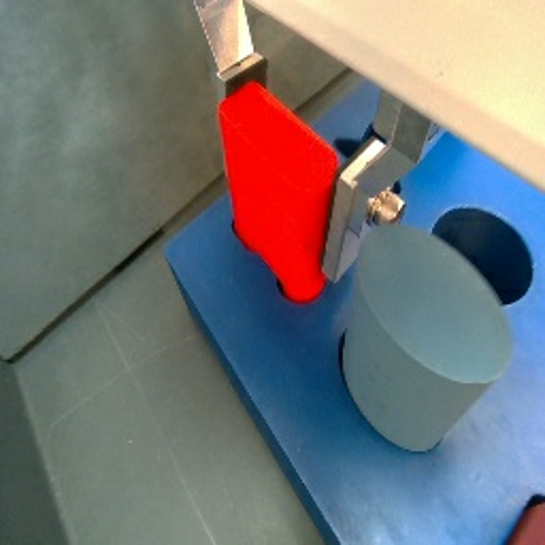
Operator: Give the pixel coordinates of the grey cylindrical peg.
Robot: (424, 341)
